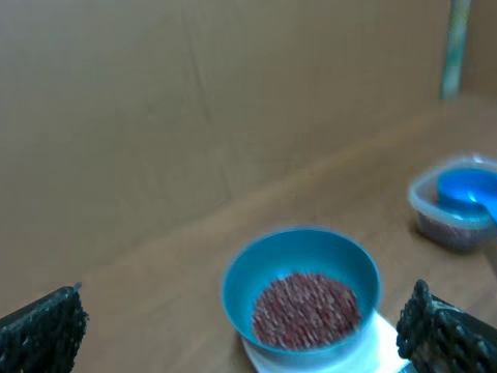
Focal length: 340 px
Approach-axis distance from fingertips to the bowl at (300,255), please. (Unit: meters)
0.283 m.
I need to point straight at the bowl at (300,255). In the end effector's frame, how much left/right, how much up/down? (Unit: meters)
Right: 0.068 m; down: 0.199 m.
